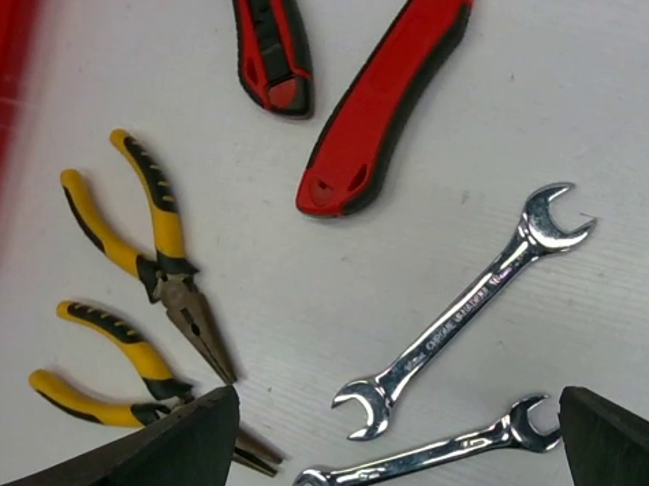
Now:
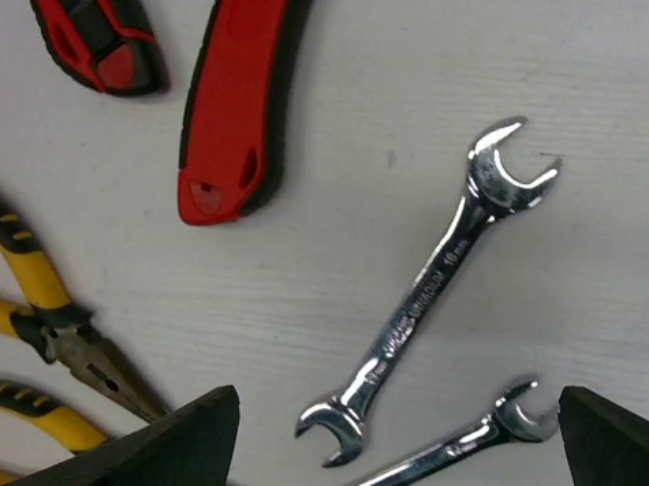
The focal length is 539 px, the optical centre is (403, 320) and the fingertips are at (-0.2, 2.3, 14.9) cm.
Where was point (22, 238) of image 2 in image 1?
[168, 200]
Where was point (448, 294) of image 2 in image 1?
[487, 309]
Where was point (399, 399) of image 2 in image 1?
[429, 391]
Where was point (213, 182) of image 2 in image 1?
[329, 182]
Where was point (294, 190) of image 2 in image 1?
[386, 205]
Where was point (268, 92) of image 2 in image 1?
[387, 127]
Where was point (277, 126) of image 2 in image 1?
[387, 154]
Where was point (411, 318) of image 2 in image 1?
[454, 323]
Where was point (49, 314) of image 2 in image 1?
[167, 261]
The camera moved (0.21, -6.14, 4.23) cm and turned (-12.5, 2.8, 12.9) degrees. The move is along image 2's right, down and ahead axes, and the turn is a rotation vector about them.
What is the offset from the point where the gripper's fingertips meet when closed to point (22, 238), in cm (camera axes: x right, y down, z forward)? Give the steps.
Same point in image 1: (168, 200)
Lens distortion: small
Without the rotation = (168, 200) rotated by (12.5, -2.8, -12.9) degrees = (82, 130)
Disparity in y = 130 - 238 = -108 px
Pixels from centre = 130 - 320 = -190 px
Depth = (focal length · move down - pixels from centre · move ahead) / disparity = (539 · (-6.14) - (-190) · 4.23) / (-108) = (-3309.46 - (-803.7)) / (-108) = -2505.76 / (-108) = 23.2 cm
Right of the camera ≈ -16.6 cm
Down from the camera ≈ -3.6 cm
Offset = (right, down, depth) - fingertips = (-16.6, -3.6, 23.2) - (-0.2, 2.3, 14.9) = (-16.4, -5.9, 8.3) cm
Is that point where the fingertips would close? no
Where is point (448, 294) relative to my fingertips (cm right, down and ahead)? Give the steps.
Same point in image 1: (487, 309)
Lens distortion: small
Without the rotation = (487, 309) rotated by (12.5, -2.8, -12.9) degrees = (444, 174)
Disparity in y = 174 - 294 = -120 px
Pixels from centre = 174 - 320 = -146 px
Depth = (focal length · move down - pixels from centre · move ahead) / disparity = (539 · (-6.14) - (-146) · 4.23) / (-120) = (-3309.46 - (-617.58)) / (-120) = -2691.88 / (-120) = 22.4 cm
Right of the camera = (x - centre x) · depth / focal length = (448 - 403) · 22.4 / 539 = 1.9 cm
Down from the camera = (y - centre y) · depth / focal length = (294 - 320) · 22.4 / 539 = -1.1 cm
Offset = (right, down, depth) - fingertips = (1.9, -1.1, 22.4) - (-0.2, 2.3, 14.9) = (2.1, -3.4, 7.5) cm
Is that point where the fingertips would close? no
